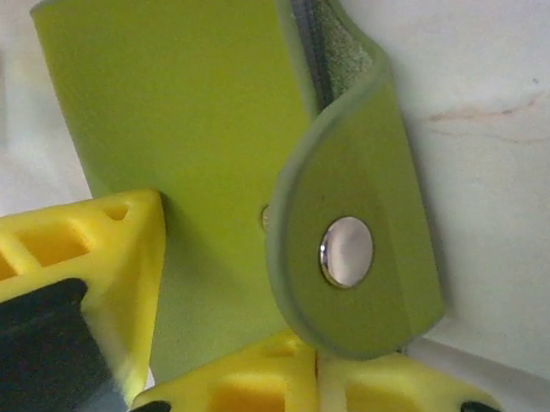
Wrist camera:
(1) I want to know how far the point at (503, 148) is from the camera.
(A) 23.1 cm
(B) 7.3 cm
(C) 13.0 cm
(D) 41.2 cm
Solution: (B)
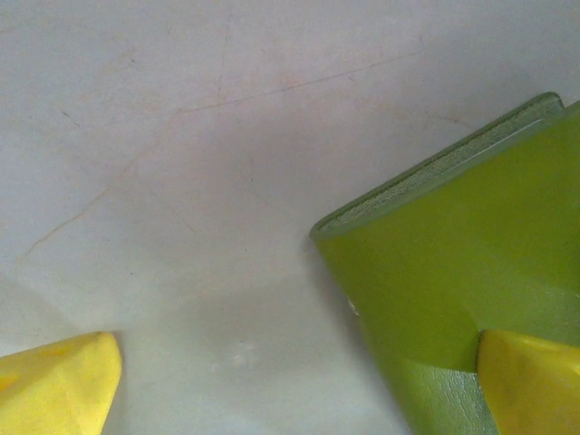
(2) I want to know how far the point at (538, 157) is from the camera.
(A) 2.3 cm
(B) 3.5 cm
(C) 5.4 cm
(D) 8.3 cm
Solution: (D)
